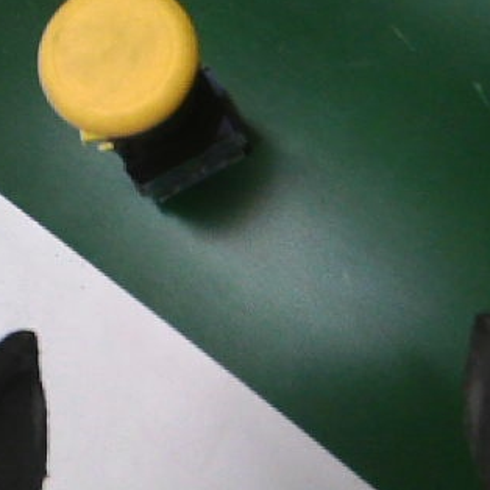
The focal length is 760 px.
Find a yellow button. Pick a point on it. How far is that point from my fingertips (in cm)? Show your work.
Where the fingertips would meet: pixel (263, 381), depth ≈ 11.7 cm
Yellow button: pixel (120, 46), depth ≈ 16.9 cm
Forward = object depth - fingertip depth = 16.9 - 11.7 = 5.2 cm
Right of the fingertips ≈ -3.1 cm
Down from the fingertips ≈ -6.0 cm
Distance = sqrt(forward^2 + right^2 + down^2) = sqrt(5.2^2 + (-3.1)^2 + (-6.0)^2) = 8.5 cm
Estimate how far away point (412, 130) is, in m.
0.236
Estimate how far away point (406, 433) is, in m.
0.215
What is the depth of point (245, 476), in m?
0.278
